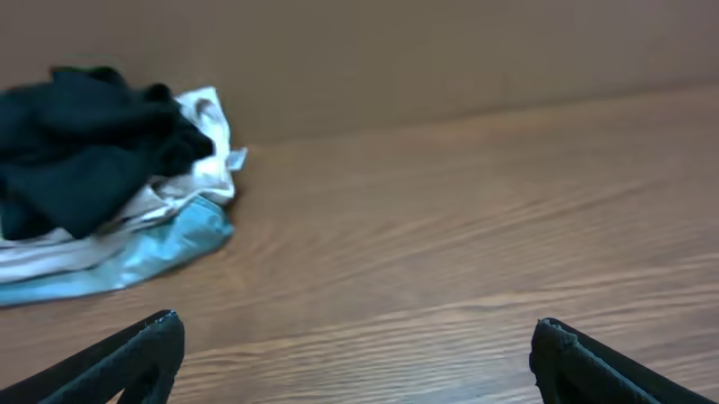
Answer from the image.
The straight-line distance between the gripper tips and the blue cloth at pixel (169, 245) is thirty-three centimetres.
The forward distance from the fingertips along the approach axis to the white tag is thirty-six centimetres.
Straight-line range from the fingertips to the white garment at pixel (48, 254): thirty-seven centimetres.
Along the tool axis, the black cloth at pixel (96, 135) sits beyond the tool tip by twenty-five centimetres.
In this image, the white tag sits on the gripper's left.
